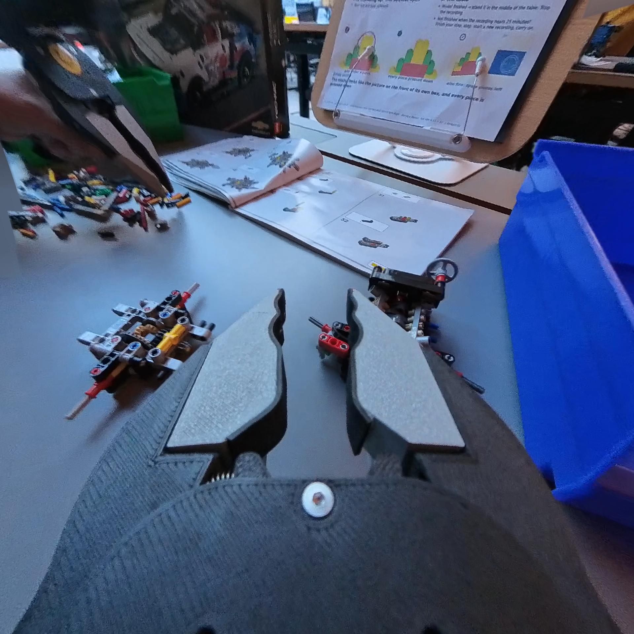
Depth order question: does the spot at (225, 441) come after the spot at (193, 230) going away from the camera?
Answer:
No
The spot at (453, 165) from the spot at (225, 441), distance?
Answer:
570 mm
Please give distance of the spot at (32, 267) from the spot at (584, 284).
Answer:
470 mm
The spot at (290, 227) vs the spot at (584, 284), which is nearer the lens?
Answer:
The spot at (584, 284)
Please tell me whether the spot at (32, 267) or the spot at (453, 165) is farther from the camera.
Answer:
The spot at (453, 165)
